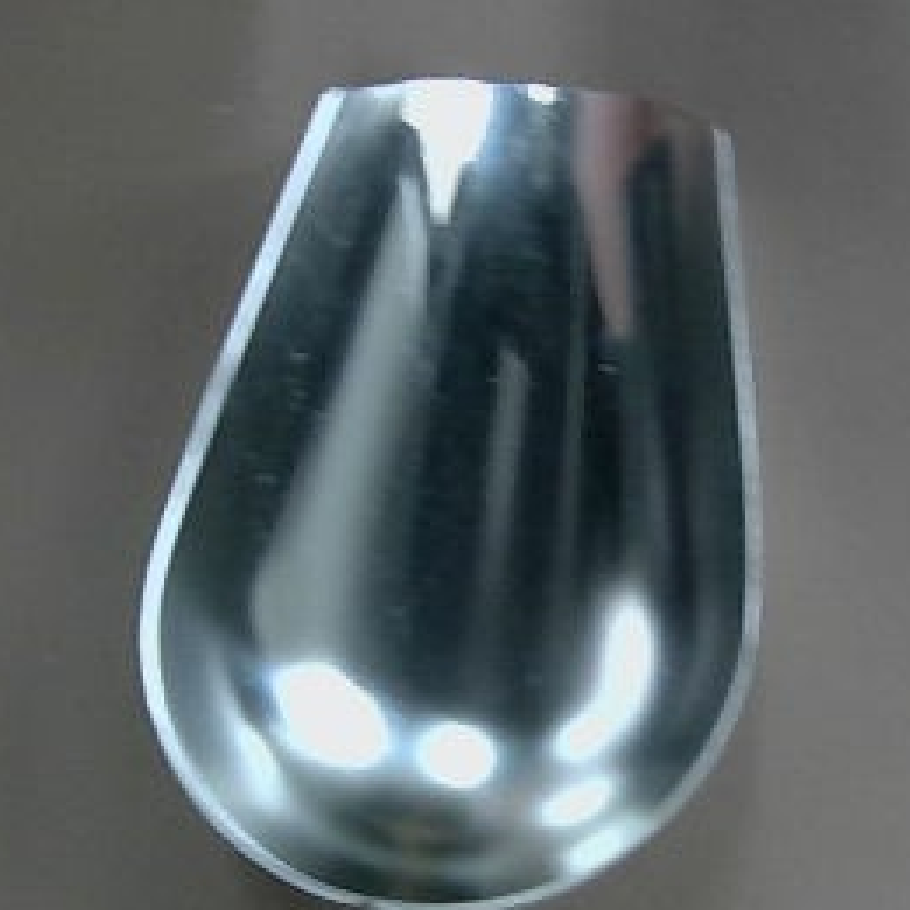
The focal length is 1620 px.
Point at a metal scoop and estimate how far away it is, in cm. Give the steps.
Position in the image: (453, 586)
Edge pixels: (169, 763), (712, 763)
Size in the image = 712 - 169 = 543 px
Actual size ~ 8.9 cm
Distance = focal length * actual size / size in the image = 1620 * 8.9 / 543 = 26.6 cm
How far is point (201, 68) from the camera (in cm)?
30.3
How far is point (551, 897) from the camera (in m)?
0.293
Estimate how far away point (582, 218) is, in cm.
26.8
